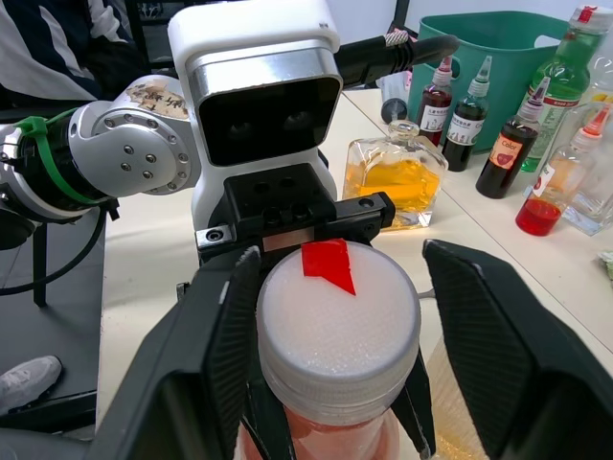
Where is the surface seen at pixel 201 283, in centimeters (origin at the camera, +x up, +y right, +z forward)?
(-1.2, -2.3, 8.2)

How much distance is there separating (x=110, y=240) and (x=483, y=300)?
37.1cm

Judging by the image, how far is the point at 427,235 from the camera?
0.411 metres

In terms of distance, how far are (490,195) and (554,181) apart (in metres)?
0.084

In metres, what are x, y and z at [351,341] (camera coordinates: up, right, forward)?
(-0.027, 0.011, 0.089)

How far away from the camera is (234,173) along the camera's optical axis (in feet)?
0.445

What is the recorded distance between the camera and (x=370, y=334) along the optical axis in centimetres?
9.1

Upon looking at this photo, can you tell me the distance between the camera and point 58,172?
0.214 meters

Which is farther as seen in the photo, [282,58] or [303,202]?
[303,202]

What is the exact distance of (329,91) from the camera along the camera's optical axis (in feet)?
0.346

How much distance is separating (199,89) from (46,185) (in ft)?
0.587

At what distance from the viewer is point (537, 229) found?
16.48 inches

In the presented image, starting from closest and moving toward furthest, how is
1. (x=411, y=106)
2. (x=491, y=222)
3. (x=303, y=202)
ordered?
(x=303, y=202), (x=491, y=222), (x=411, y=106)

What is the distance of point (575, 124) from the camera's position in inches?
14.80

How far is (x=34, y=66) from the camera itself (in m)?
0.775

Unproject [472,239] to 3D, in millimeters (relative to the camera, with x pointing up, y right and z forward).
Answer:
(-13, 182, 411)

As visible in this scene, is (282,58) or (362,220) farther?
(362,220)

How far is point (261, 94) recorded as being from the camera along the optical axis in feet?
0.320

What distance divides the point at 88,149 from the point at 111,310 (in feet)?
0.512

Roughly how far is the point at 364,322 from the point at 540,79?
0.500m

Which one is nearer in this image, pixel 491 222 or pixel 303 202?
pixel 303 202

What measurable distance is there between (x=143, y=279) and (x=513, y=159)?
0.417 m

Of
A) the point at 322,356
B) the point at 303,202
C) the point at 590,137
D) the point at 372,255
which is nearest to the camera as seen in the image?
the point at 322,356
